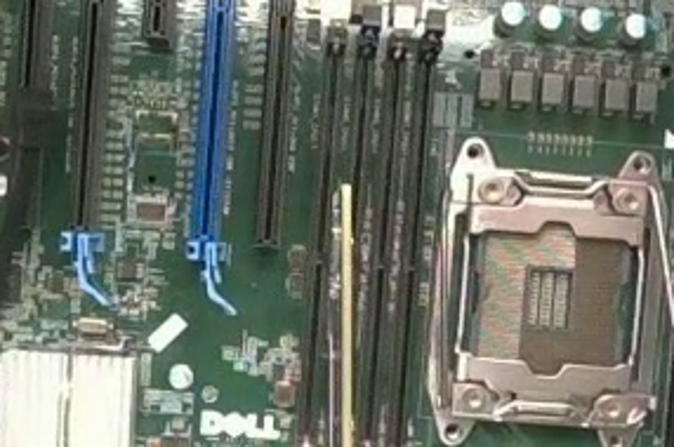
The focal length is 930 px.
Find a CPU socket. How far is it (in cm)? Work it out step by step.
Pixel: (545, 278)
Edges: (537, 424), (558, 176)
Size in pixels = sqrt((558 - 537)**2 + (424 - 176)**2) = 249 px
True size ~ 8.4 cm
Distance from the camera = focal length * true size / size in pixels = 930 * 8.4 / 249 = 31.4 cm
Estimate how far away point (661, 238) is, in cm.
30.5
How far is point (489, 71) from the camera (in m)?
0.31
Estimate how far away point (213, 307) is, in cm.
31.4
